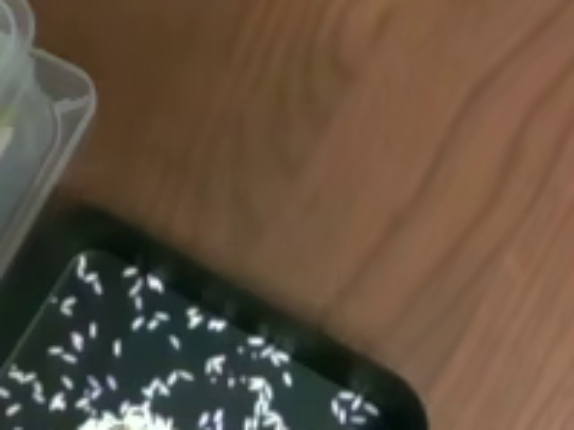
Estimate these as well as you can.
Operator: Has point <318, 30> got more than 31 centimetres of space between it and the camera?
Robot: Yes.
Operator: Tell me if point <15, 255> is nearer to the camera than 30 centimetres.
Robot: No.
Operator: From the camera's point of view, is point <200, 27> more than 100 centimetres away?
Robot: No.
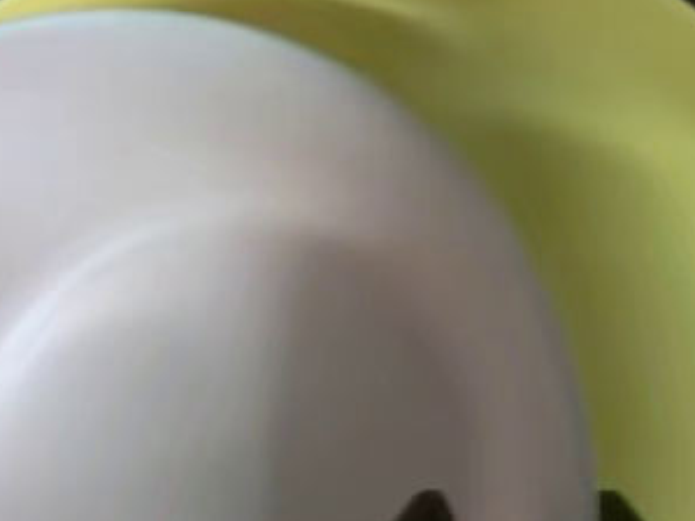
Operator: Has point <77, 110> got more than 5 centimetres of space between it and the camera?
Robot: Yes.
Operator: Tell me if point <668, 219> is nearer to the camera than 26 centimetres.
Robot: Yes.
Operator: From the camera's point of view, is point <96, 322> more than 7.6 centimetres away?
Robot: Yes.
